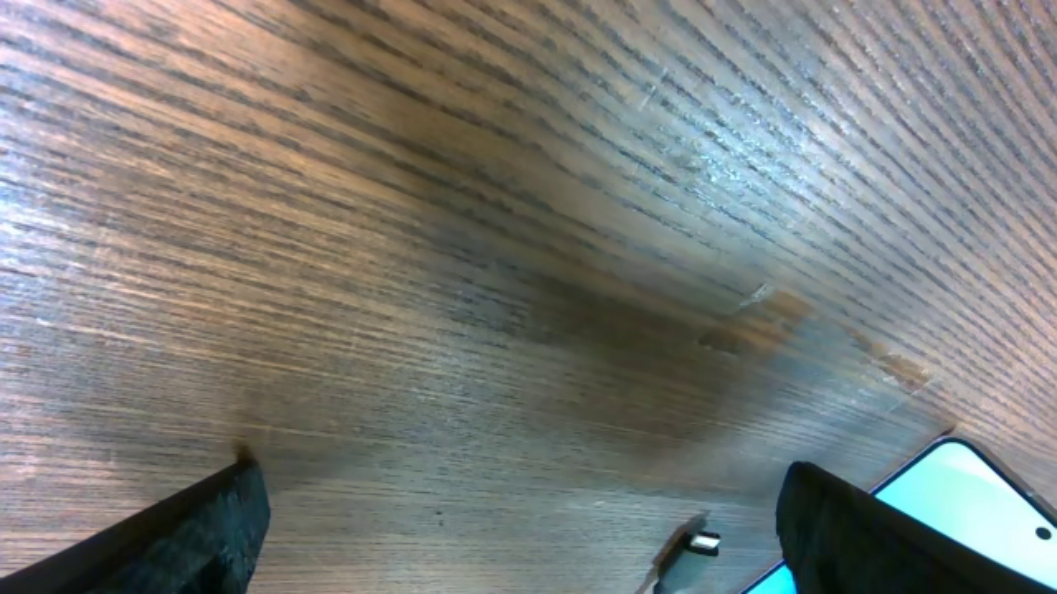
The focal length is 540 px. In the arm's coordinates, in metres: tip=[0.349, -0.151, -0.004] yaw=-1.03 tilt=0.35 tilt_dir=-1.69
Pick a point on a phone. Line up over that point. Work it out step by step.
Phone: at (952, 487)
Going straight down, the gripper lands at: (503, 421)
Error right in the image ≈ 0.149 m
Error up in the image ≈ -0.071 m
Image right, in the arm's axes = (cos(yaw), sin(yaw)) = (cos(-1.03), sin(-1.03)) = (0.515, -0.857)
Image up, in the arm's axes = (-sin(yaw), cos(yaw)) = (0.857, 0.515)
Move = error right × image right + error up × image up = 0.149 × (0.515, -0.857) + (-0.071) × (0.857, 0.515) = (0.016, -0.164) m
Target = tip + move = (0.349, -0.151) + (0.016, -0.164) = (0.365, -0.315) m
Length of the move = √(0.016² + (-0.164)²) = 0.165 m
Lined up already (within 0.02 m)? 0.165 ≥ 0.02, so no
